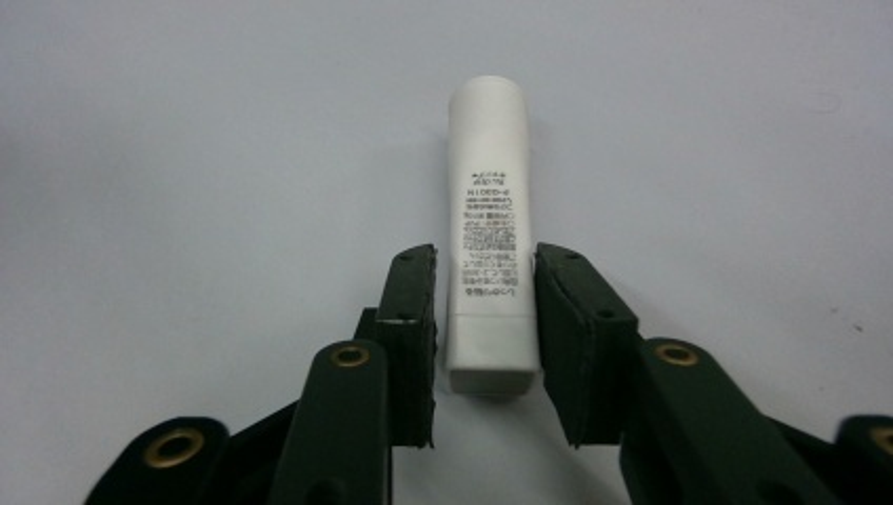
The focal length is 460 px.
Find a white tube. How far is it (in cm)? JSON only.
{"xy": [487, 230], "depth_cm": 8.9}
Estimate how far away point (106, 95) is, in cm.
17.8
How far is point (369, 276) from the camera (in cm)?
12.6
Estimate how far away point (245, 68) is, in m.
0.18
